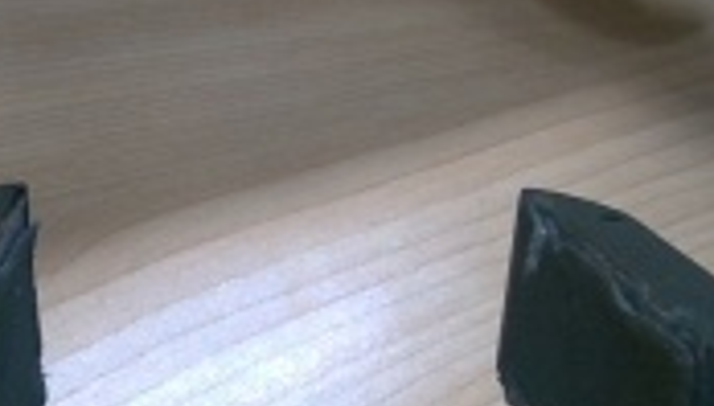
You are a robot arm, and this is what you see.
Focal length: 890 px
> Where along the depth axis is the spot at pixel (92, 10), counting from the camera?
24.4 cm
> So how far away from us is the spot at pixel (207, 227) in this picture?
21.0 cm
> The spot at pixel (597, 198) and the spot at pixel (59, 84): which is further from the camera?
The spot at pixel (597, 198)
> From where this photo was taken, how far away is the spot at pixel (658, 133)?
31.0 cm
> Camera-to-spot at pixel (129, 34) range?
24.3 cm
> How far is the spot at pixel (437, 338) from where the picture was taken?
21.7 cm
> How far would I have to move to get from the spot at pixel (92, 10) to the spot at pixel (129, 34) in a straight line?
1.3 cm
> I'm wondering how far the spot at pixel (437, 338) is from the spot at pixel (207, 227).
6.1 cm
